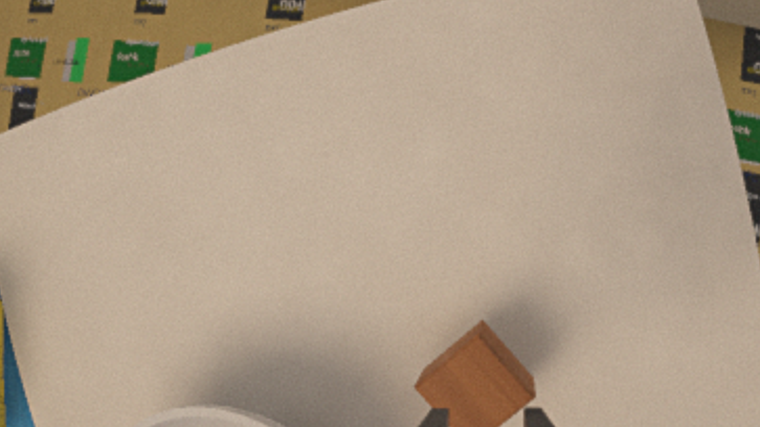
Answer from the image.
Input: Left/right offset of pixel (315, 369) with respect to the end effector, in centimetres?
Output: left: 6.0 centimetres
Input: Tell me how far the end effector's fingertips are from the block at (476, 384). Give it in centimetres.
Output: approximately 3.5 centimetres
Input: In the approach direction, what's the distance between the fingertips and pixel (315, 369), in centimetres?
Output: approximately 6.3 centimetres
